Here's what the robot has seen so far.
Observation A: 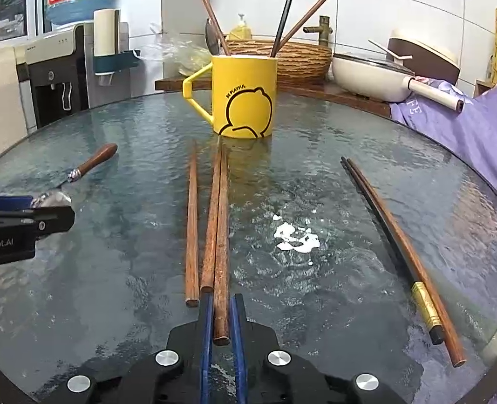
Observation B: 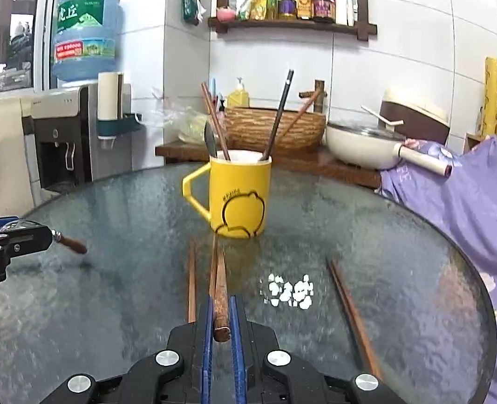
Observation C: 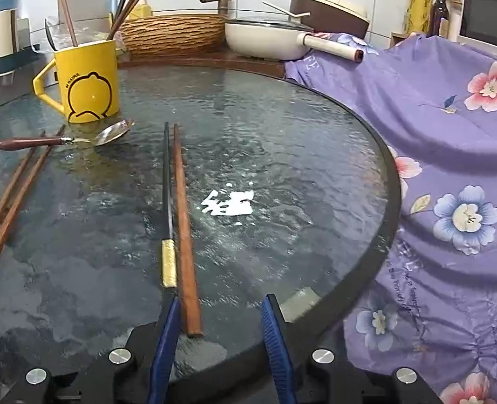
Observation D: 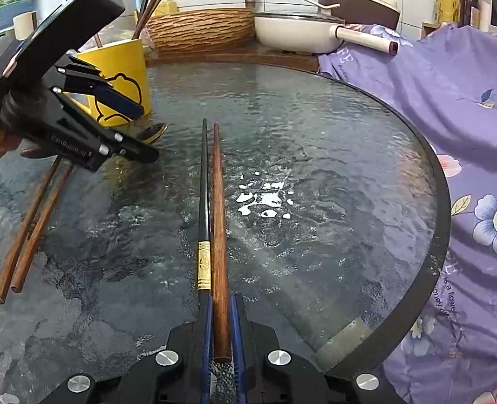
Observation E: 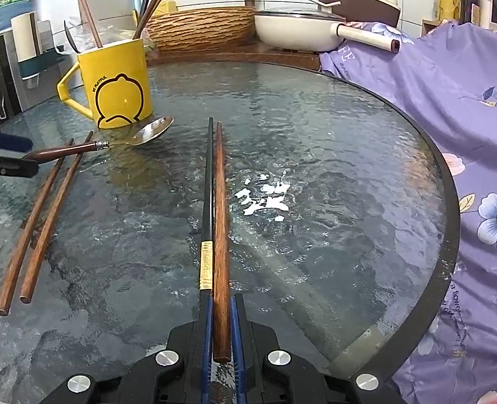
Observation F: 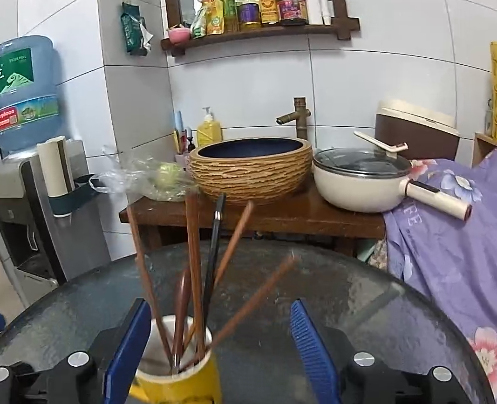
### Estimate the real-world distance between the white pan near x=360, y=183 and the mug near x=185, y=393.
Around 59.1 cm

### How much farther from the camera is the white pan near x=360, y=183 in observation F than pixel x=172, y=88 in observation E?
20.0 cm

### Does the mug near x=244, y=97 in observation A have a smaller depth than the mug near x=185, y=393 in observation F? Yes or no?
No

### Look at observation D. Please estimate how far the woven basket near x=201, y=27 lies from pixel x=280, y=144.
Around 69.9 cm

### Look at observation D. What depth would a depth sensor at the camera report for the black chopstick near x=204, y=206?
Around 19.3 cm

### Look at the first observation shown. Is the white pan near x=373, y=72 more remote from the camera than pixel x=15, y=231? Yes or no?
Yes

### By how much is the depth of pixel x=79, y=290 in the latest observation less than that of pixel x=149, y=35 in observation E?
34.3 cm

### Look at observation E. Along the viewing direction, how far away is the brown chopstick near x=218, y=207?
Around 18.4 cm

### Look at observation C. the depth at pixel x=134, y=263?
Around 14.8 cm

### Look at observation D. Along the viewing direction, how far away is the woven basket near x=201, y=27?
Around 75.1 cm

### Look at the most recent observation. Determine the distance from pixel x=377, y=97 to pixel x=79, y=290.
Around 112.1 cm

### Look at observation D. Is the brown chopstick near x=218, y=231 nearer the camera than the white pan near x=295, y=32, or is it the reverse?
The brown chopstick

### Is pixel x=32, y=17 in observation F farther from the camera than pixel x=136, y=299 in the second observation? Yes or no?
Yes

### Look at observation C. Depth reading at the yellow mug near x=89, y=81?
Around 29.5 cm

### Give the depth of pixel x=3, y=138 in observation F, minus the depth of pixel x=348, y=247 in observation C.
49.4 cm

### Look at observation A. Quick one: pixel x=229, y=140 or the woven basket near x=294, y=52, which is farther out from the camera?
The woven basket near x=294, y=52

